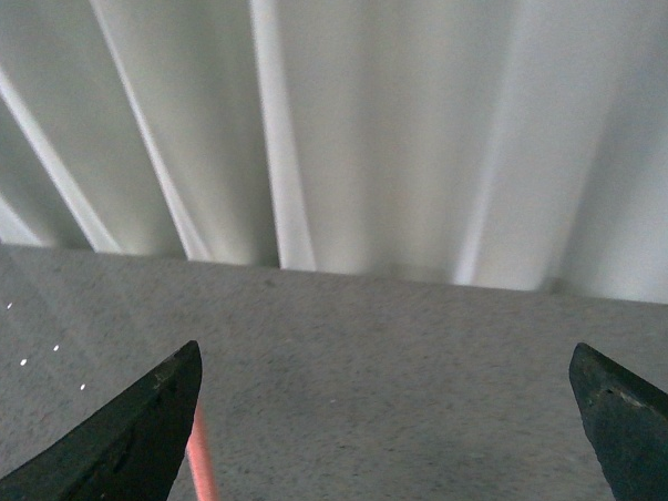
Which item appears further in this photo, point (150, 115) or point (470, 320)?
point (470, 320)

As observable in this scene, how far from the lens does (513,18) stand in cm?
29.6

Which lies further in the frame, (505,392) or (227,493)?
(505,392)

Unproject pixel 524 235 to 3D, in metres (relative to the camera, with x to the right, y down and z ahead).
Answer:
(0.183, -0.014, 0.420)

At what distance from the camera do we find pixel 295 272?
514 mm

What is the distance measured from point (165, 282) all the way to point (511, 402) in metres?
0.390

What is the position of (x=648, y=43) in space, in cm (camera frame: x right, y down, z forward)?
(22.5, -14.8, 31.1)

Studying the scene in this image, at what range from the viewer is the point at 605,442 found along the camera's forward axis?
85mm

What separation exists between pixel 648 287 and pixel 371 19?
0.365m

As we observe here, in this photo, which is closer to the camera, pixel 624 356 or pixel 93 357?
pixel 624 356

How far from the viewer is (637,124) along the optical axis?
0.351 metres

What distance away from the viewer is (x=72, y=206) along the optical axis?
51.9 centimetres

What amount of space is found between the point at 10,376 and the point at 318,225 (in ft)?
1.114

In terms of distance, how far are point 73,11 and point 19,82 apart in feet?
0.284

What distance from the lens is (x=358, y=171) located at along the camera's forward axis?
42.1 centimetres

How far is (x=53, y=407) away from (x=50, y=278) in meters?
0.198

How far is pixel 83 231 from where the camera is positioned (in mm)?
569

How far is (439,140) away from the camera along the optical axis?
1.352 ft

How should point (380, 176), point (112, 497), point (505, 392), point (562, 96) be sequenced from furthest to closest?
1. point (380, 176)
2. point (505, 392)
3. point (562, 96)
4. point (112, 497)

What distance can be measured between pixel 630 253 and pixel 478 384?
0.198m

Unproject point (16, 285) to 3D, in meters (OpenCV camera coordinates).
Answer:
(-0.387, 0.043, 0.537)

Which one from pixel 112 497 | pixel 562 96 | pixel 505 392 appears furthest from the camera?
pixel 505 392

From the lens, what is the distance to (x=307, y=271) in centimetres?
51.4
